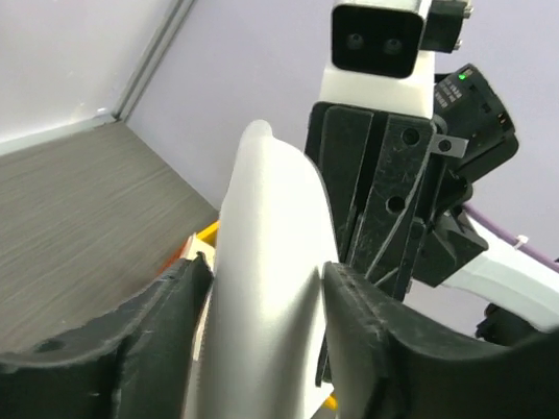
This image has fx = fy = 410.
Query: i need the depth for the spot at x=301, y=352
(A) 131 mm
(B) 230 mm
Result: A
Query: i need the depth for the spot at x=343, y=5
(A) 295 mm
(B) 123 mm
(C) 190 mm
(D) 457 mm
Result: C
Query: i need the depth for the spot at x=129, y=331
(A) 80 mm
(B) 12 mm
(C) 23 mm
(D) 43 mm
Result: A
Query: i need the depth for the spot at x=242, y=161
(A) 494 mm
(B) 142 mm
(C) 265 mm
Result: B
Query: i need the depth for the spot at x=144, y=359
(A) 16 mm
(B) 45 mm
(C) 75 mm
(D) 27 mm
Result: C
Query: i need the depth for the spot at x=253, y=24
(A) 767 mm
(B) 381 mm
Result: A
